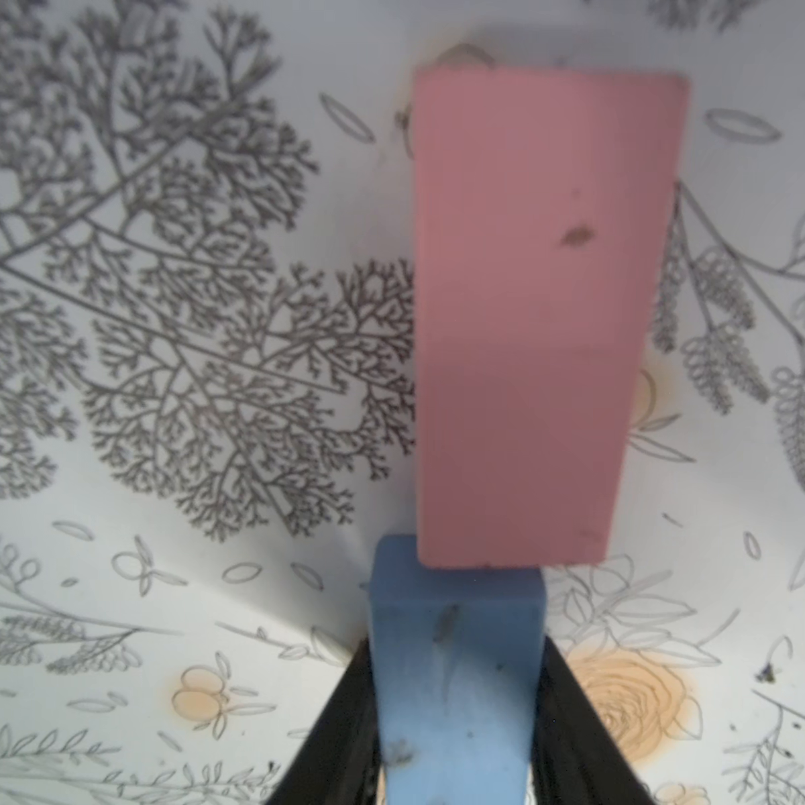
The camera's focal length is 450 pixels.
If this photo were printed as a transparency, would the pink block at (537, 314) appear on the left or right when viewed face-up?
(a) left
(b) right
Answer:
b
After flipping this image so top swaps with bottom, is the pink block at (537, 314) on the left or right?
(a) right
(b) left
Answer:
a
